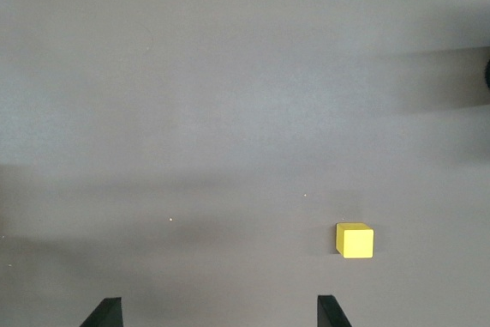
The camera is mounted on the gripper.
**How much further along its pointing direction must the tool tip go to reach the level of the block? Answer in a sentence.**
The fingertips would come level with the block after a forward move of 15.2 inches.

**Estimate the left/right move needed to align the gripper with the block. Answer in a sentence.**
The left-right offset of the block with respect to the end effector is 8.1 inches to the right.

